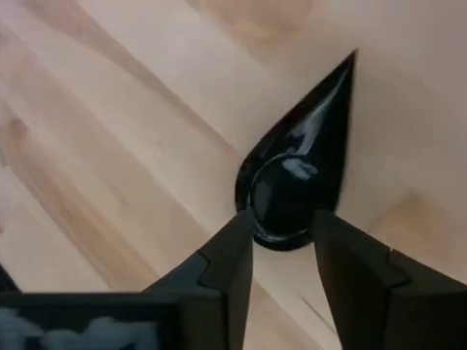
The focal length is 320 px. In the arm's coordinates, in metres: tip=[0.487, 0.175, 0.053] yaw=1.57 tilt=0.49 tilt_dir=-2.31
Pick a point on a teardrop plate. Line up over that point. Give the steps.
Teardrop plate: pixel (293, 175)
Where the gripper would land: (317, 206)
Offset right in the image ~ -0.011 m
Offset up in the image ~ 0.014 m
Image right, in the arm's axes = (cos(yaw), sin(yaw)) = (cos(1.57), sin(1.57)) = (0.001, 1.000)
Image up, in the arm's axes = (-sin(yaw), cos(yaw)) = (-1.000, 0.001)
Move = offset right * image right + offset up * image up = -0.011 * (0.001, 1.000) + 0.014 * (-1.000, 0.001) = (-0.014, -0.011) m
New position = tip + move = (0.487, 0.175) + (-0.014, -0.011) = (0.473, 0.164) m
Distance to move = sqrt((-0.014)**2 + (-0.011)**2) = 0.018 m
Already lined up (within 0.02 m)? 0.018 < 0.02, so yes
